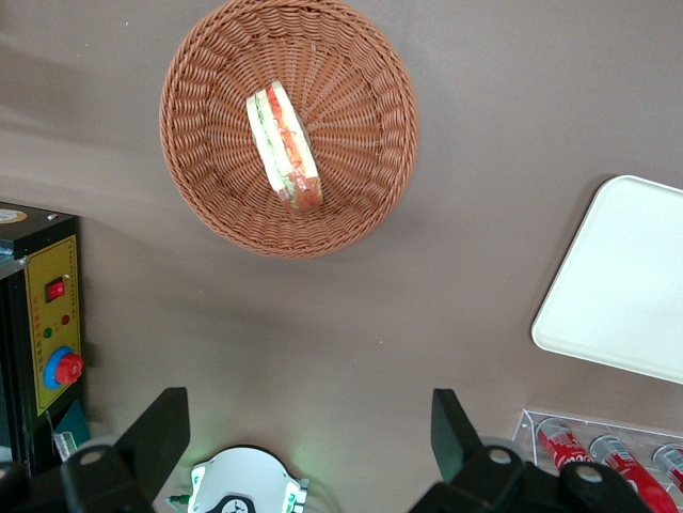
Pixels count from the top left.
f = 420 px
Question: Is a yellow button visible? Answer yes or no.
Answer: no

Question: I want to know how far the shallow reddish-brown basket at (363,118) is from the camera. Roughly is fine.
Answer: 500 mm

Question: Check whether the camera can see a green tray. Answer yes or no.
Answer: no

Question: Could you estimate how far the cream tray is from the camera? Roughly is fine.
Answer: 583 mm

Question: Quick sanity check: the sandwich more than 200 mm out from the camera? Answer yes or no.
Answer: yes

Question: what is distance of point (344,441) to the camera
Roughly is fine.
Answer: 692 mm

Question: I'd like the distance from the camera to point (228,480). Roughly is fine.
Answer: 634 mm

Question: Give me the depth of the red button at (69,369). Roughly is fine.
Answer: 568 mm

